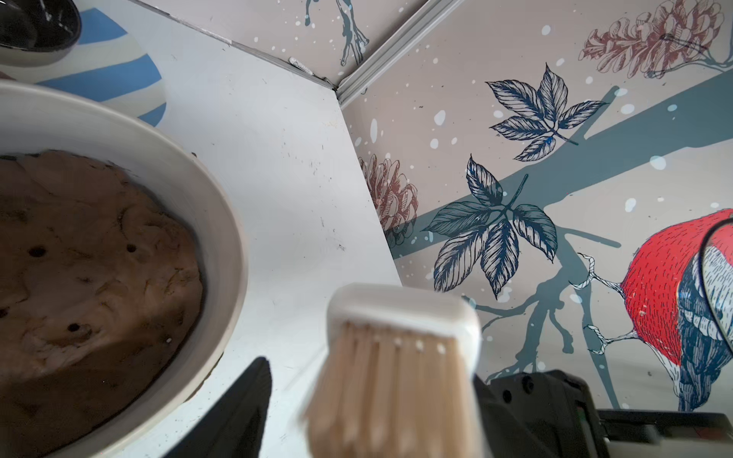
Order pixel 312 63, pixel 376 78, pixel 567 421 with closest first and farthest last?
pixel 567 421, pixel 312 63, pixel 376 78

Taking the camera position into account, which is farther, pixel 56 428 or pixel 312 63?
pixel 312 63

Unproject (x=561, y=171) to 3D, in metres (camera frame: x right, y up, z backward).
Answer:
(0.417, 0.101, -0.537)

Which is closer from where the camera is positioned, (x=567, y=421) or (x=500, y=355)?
(x=567, y=421)

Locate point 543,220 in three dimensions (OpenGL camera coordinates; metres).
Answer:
(0.398, 0.008, -0.564)

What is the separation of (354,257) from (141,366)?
421 mm

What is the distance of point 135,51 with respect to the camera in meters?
0.363

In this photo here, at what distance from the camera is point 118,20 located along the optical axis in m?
0.366

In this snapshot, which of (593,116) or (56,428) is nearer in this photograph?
(56,428)

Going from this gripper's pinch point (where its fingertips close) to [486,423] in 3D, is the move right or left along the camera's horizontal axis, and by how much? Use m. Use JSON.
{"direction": "right", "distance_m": 0.034}

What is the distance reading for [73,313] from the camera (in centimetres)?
17.2

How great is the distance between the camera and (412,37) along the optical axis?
0.680 m

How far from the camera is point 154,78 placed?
0.371m

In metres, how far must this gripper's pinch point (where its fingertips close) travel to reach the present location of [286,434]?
0.360

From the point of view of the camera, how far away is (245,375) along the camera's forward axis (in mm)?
83

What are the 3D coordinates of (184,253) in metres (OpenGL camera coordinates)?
(-0.162, -0.025, -0.236)

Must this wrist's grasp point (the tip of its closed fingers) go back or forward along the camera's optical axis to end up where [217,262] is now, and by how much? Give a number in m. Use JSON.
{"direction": "forward", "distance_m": 0.139}

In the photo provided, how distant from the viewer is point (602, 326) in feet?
1.727

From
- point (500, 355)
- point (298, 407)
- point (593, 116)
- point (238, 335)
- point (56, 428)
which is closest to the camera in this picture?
point (56, 428)

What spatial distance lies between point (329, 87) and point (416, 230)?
0.482 metres

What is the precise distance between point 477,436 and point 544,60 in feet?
2.259

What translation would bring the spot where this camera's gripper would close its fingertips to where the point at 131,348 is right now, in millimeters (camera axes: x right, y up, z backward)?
(-173, -37, -97)

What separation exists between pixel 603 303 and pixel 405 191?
493mm

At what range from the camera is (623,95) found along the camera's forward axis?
0.472 meters

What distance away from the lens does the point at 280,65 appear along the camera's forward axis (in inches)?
24.28

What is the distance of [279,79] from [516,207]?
612 millimetres

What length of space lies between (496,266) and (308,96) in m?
0.619
